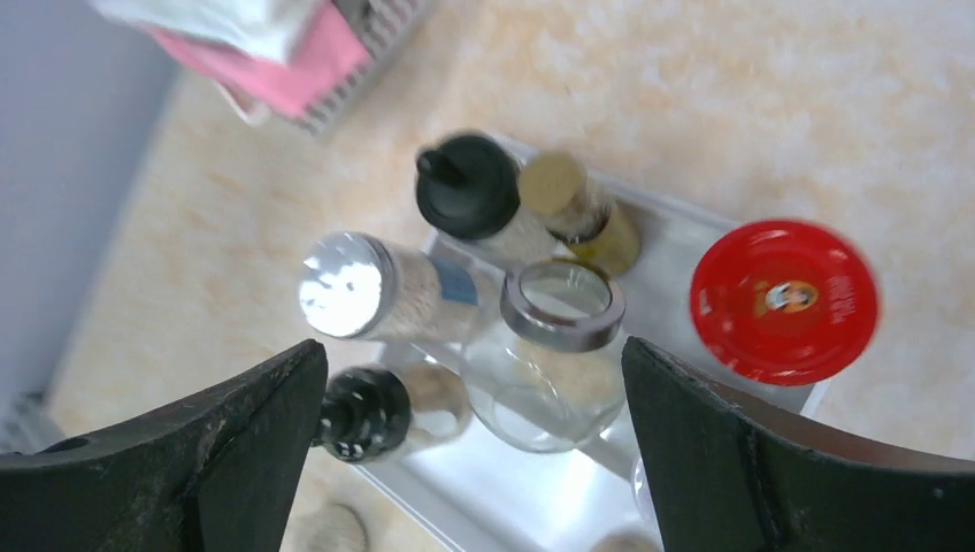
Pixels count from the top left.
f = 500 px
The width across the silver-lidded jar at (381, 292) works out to 55 mm.
